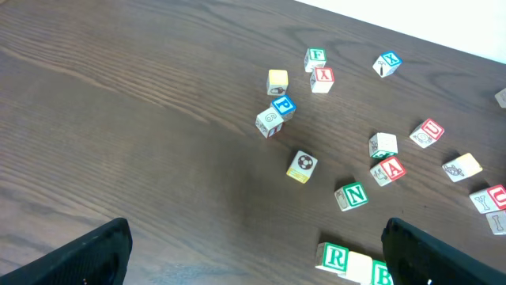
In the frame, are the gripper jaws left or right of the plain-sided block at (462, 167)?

left

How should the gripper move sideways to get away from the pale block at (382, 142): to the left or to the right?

left

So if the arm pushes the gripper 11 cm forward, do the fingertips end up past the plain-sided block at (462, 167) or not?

nope

